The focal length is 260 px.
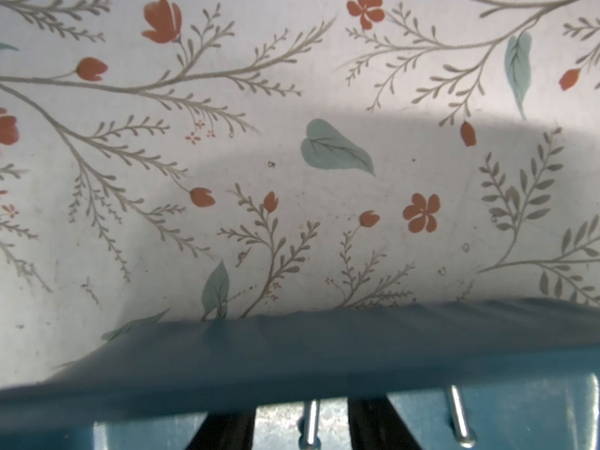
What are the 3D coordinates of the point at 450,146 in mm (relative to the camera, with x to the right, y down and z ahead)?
(63, -30, 112)

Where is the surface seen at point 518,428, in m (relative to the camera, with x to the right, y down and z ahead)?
(0.097, 0.084, 0.117)

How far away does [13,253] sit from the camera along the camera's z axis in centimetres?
10.2

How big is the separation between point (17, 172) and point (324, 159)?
0.390 ft

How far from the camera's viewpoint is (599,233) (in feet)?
0.39

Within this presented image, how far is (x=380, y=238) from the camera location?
0.366 feet

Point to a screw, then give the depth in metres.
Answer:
(309, 428), 0.110 metres

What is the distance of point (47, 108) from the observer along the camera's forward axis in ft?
0.33

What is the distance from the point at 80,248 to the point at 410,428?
153 millimetres

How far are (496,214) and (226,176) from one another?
4.52 inches

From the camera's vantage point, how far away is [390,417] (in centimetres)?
6.8

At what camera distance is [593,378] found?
117 millimetres

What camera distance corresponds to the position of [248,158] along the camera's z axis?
10.6 cm

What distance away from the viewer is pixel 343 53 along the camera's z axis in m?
0.11

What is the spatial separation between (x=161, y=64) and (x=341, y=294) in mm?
111
